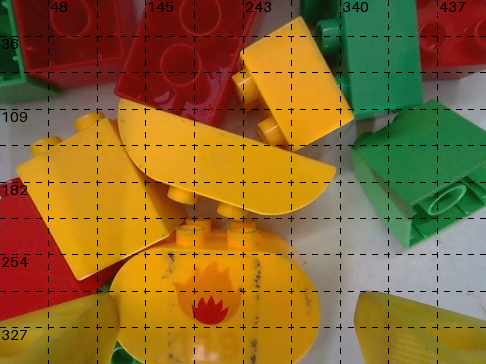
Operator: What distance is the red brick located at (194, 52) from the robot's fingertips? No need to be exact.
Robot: About 8 cm.
